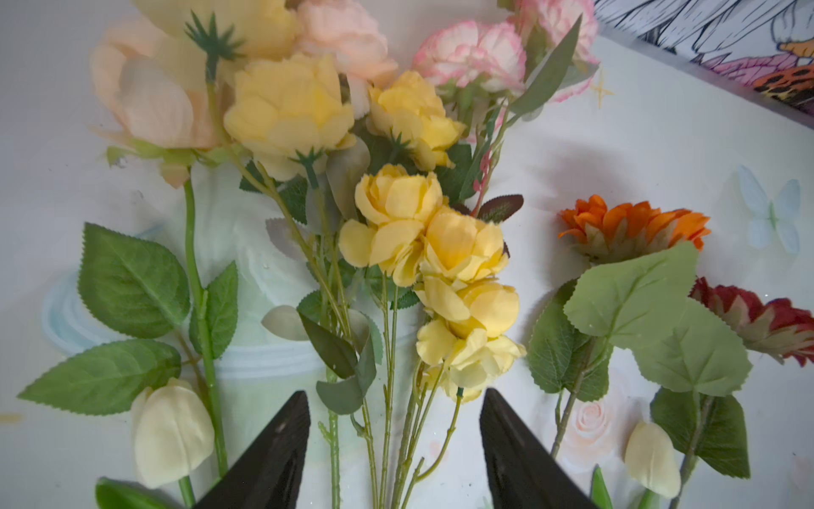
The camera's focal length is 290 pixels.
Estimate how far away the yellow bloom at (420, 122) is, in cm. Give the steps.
Physical size ≈ 5.5 cm
Edge pixels: (374, 86), (451, 146)
Size in the image = √((451 - 374)² + (146 - 86)²) = 98 px
Distance = focal length · physical size / size in the image = 290 · 5.5 / 98 = 16.3 cm
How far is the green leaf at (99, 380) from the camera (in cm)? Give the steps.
Physical size ≈ 3.1 cm
Edge pixels: (91, 348), (108, 414)
Size in the image = √((108 - 91)² + (414 - 348)²) = 68 px
Distance = focal length · physical size / size in the image = 290 · 3.1 / 68 = 13.2 cm
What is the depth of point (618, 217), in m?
0.187
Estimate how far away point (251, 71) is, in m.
0.115
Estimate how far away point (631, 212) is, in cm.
18.4
